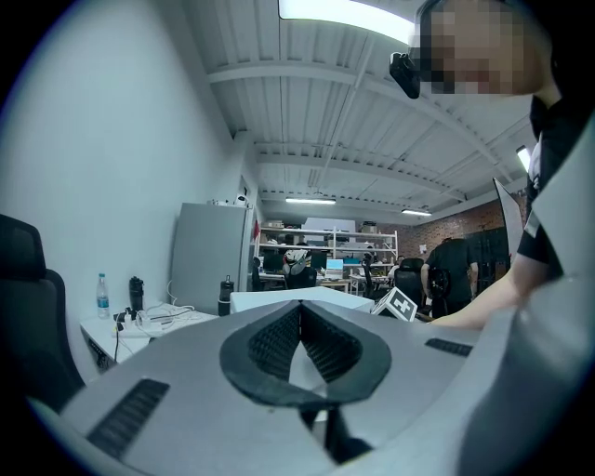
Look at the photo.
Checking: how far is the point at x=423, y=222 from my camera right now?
385.6 centimetres

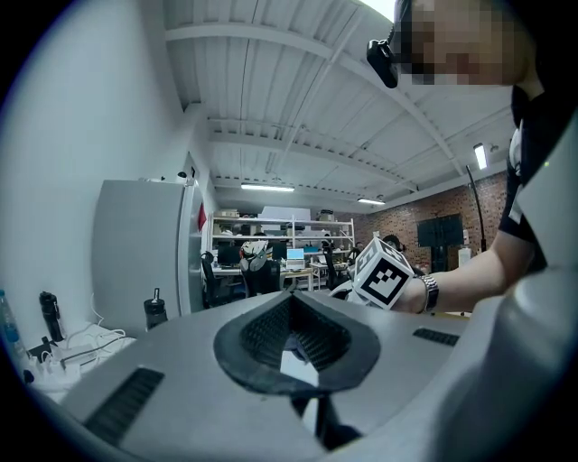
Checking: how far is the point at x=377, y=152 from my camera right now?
215.0 centimetres

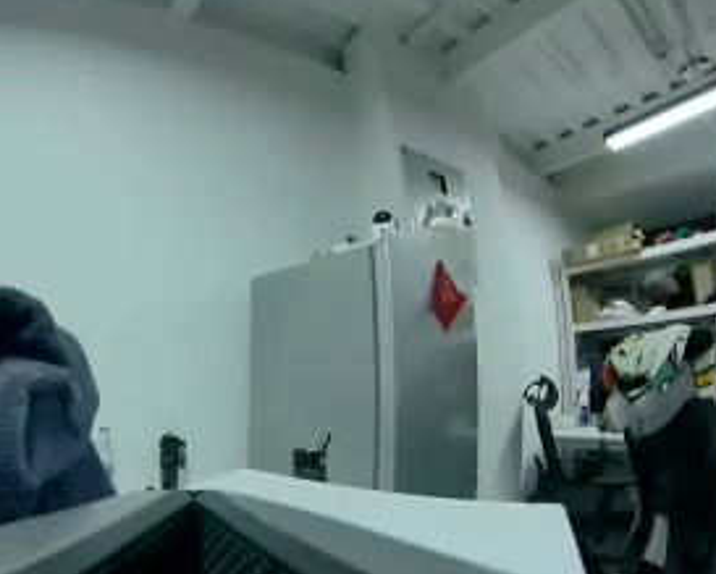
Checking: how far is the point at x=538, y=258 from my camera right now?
304.7 centimetres

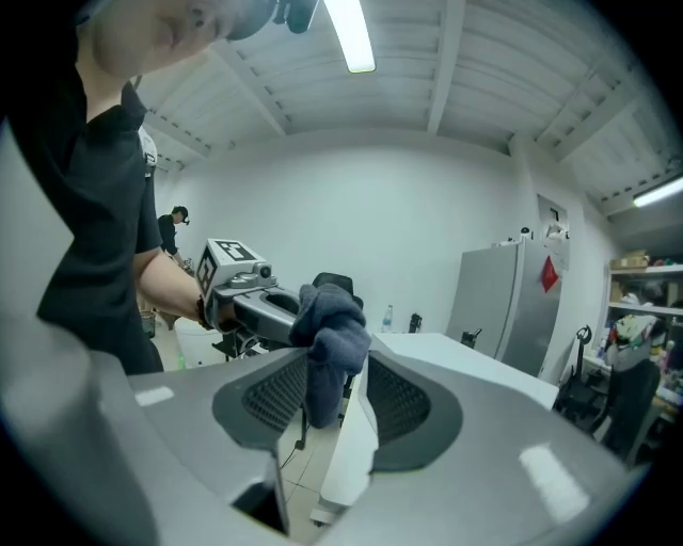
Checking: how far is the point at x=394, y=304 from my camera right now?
125.9 centimetres

